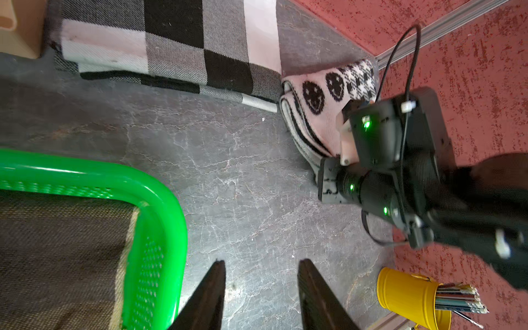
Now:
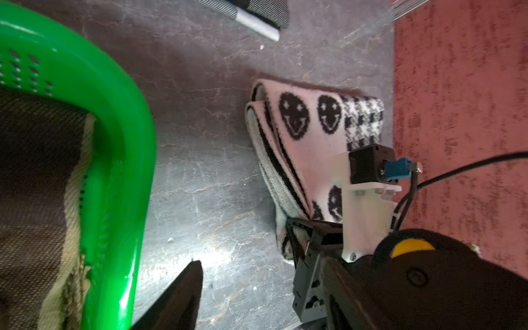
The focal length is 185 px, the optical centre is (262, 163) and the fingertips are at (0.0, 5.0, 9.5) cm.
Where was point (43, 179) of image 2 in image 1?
[101, 264]
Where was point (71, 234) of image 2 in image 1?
[117, 306]
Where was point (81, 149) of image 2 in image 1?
[127, 235]
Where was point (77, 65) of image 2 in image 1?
[137, 189]
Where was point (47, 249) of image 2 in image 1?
[100, 320]
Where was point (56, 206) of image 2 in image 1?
[109, 285]
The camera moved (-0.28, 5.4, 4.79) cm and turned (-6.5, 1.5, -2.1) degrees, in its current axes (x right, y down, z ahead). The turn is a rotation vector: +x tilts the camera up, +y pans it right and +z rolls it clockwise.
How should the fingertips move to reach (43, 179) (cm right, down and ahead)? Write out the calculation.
Match in image 1: (101, 264)
Lens distortion: small
With the camera's turn undone = (101, 264) rotated by (6.5, -1.5, 2.1) degrees = (98, 234)
Shift in x = 98 - 43 = 55 px
Pixels from centre = 98 - 262 = -164 px
Depth = (focal length · move right - pixels from centre · move ahead) / shift = (185 · (-0.28) - (-164) · 4.79) / 55 = (-51.8 - (-785.56)) / 55 = 733.76 / 55 = 13.3 cm
Right of the camera ≈ -15.8 cm
Down from the camera ≈ 1.0 cm
Offset = (right, down, depth) - fingertips = (-15.8, 1.0, 13.3) - (0.0, 5.0, 9.5) = (-15.8, -4.0, 3.8) cm
Would closing now pinch that exact spot? no
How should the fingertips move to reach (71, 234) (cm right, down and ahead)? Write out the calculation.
Match in image 1: (117, 306)
Lens distortion: small
With the camera's turn undone = (117, 306) rotated by (6.5, -1.5, 2.1) degrees = (116, 272)
Shift in x = 116 - 71 = 45 px
Pixels from centre = 116 - 262 = -146 px
Depth = (focal length · move right - pixels from centre · move ahead) / shift = (185 · (-0.28) - (-146) · 4.79) / 45 = (-51.8 - (-699.34)) / 45 = 647.54 / 45 = 14.4 cm
Right of the camera ≈ -14.9 cm
Down from the camera ≈ 5.2 cm
Offset = (right, down, depth) - fingertips = (-14.9, 5.2, 14.4) - (0.0, 5.0, 9.5) = (-14.9, 0.2, 4.9) cm
Would closing now pinch that exact spot? no
